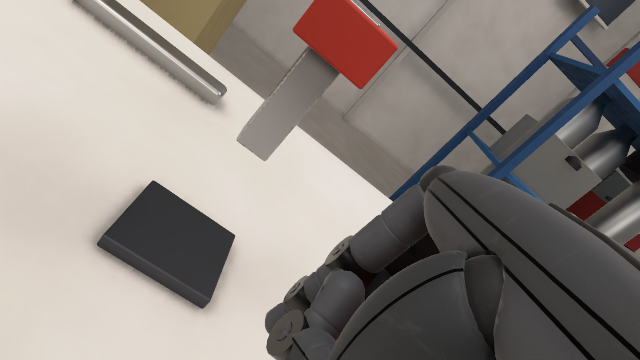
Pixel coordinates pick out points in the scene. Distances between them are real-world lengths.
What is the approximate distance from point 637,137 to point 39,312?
3073 millimetres

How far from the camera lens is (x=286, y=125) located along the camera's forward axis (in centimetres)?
28.2

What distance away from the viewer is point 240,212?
1.464 ft

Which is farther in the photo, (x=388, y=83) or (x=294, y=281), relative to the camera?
(x=388, y=83)

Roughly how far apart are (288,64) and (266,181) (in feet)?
14.929

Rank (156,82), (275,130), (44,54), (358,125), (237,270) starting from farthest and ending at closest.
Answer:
1. (358,125)
2. (156,82)
3. (44,54)
4. (237,270)
5. (275,130)

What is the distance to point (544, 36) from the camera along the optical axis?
4651 mm

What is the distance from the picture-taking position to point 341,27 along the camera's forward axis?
0.789 ft

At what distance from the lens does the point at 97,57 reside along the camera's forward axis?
0.477m

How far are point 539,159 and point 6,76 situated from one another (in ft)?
8.137

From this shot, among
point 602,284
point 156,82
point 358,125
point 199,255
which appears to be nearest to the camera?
point 602,284

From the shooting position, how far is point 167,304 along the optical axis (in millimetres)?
298

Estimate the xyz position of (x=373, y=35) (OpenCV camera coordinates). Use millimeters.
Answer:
(31, -84, 242)

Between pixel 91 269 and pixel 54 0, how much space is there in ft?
1.306

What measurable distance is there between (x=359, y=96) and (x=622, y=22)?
2.966 metres

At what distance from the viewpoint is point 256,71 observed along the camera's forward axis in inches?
157.55

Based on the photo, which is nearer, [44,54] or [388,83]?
[44,54]

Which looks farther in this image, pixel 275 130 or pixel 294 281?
pixel 294 281

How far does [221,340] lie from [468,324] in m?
0.271

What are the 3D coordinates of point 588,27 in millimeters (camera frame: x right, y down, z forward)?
(2966, -1685, 4596)

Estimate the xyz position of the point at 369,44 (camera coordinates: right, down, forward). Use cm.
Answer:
(2.9, -7.9, 24.4)

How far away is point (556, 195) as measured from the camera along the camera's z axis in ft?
7.957

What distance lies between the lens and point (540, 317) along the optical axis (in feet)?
0.206
